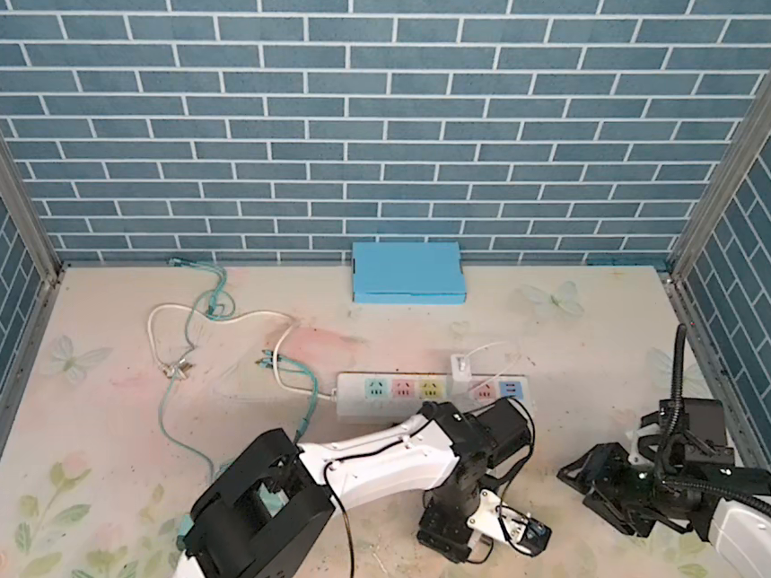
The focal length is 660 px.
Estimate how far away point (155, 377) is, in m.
1.084
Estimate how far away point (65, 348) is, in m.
1.120
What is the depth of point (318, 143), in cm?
107.3
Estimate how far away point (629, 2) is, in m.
0.908
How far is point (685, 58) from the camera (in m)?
0.967
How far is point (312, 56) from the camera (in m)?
0.963
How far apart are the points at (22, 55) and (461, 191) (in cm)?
71.9
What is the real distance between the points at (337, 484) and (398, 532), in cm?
39.1
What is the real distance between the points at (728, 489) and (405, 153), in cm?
69.9
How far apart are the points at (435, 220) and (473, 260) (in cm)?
11.5
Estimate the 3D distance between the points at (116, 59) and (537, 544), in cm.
87.4
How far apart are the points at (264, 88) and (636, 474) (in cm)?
74.1
